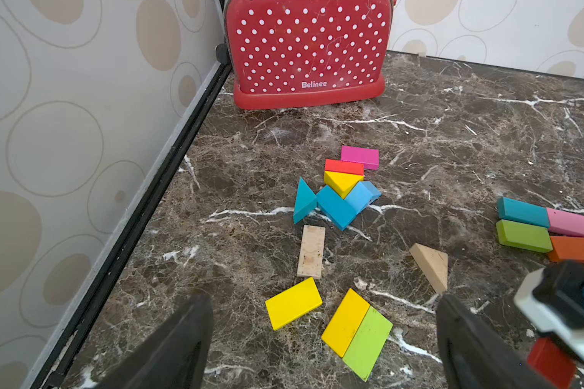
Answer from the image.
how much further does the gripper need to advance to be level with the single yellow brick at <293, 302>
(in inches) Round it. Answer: 5 inches
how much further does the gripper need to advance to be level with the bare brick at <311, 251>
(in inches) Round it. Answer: 7 inches
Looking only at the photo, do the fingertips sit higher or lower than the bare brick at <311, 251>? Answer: lower
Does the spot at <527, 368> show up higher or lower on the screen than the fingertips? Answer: lower
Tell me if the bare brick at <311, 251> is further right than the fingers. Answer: no
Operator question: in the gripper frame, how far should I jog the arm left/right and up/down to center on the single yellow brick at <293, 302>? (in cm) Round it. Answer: 3 centimeters left, then 18 centimeters down
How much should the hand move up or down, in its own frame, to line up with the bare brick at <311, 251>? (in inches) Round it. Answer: 6 inches down
